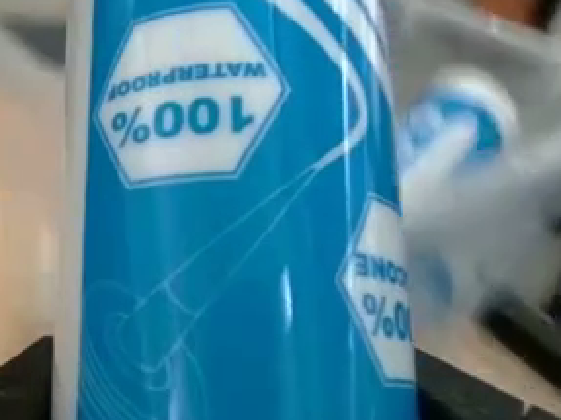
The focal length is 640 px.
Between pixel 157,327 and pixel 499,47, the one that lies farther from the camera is pixel 499,47.
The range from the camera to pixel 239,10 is 8.0 cm.
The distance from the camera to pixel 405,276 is 8.8 cm.
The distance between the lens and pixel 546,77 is 33.2 cm.
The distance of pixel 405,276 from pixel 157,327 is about 3.5 cm.
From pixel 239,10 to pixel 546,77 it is 28.5 cm.
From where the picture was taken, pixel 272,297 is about 7.1 cm away.
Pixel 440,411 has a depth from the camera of 8.0 cm.
